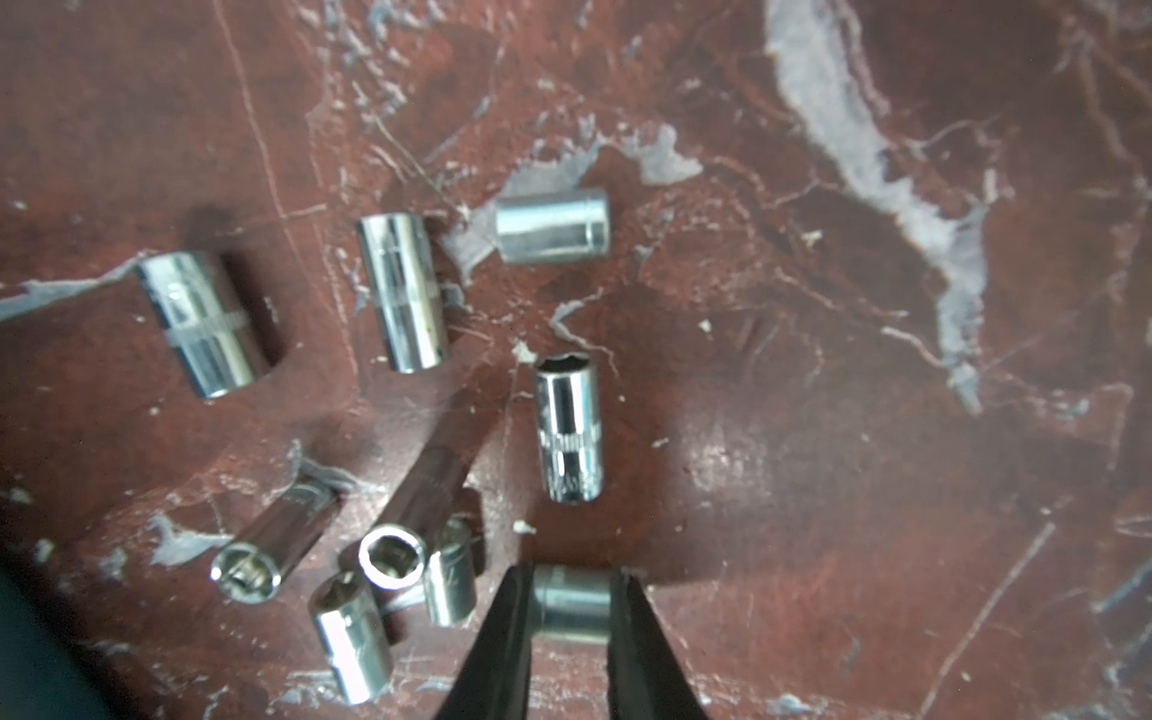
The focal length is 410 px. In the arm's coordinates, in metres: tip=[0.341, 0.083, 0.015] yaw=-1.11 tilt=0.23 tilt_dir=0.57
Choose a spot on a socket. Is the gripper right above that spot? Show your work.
Socket: pixel (574, 604)
Spot straight below the gripper: (569, 584)
Error right in the image ~ 0.001 m
Error up in the image ~ 0.000 m
Image right, in the arm's axes = (cos(yaw), sin(yaw)) = (cos(-1.11), sin(-1.11)) = (0.445, -0.896)
Image up, in the arm's axes = (-sin(yaw), cos(yaw)) = (0.896, 0.445)
Move = error right * image right + error up * image up = 0.001 * (0.445, -0.896) + 0.000 * (0.896, 0.445) = (0.000, -0.001) m
Target = tip + move = (0.341, 0.083) + (0.000, -0.001) = (0.341, 0.082) m
Distance to move = sqrt(0.000**2 + (-0.001)**2) = 0.001 m
Lined up (within 0.02 m)? 0.001 < 0.02, so yes
